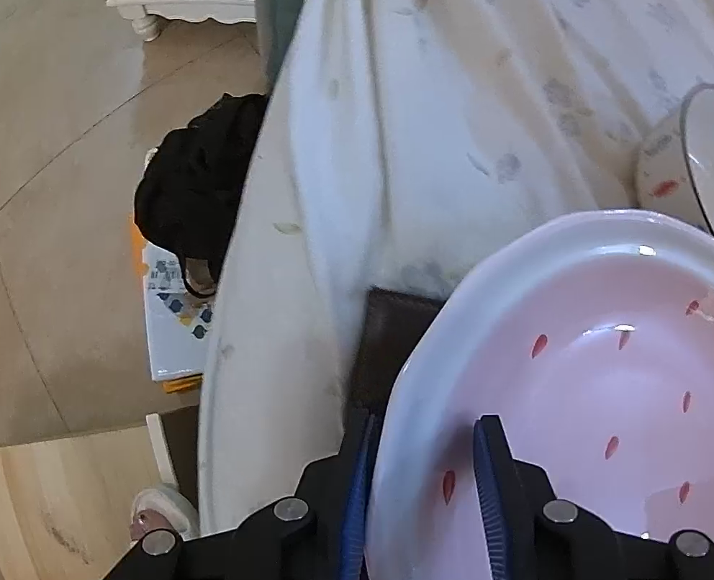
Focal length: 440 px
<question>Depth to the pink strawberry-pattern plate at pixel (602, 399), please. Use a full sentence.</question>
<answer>The camera is separated from the pink strawberry-pattern plate at pixel (602, 399) by 133 mm.</answer>
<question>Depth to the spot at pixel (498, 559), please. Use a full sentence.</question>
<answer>The camera is separated from the spot at pixel (498, 559) by 68 mm.</answer>
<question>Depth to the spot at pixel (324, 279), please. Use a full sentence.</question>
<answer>The camera is separated from the spot at pixel (324, 279) by 165 mm.</answer>
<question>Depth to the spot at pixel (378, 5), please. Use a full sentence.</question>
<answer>The camera is separated from the spot at pixel (378, 5) by 182 mm.</answer>
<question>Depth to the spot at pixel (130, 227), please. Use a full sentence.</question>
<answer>The camera is separated from the spot at pixel (130, 227) by 618 mm.</answer>
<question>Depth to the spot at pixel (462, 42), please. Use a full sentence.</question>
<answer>The camera is separated from the spot at pixel (462, 42) by 189 mm.</answer>
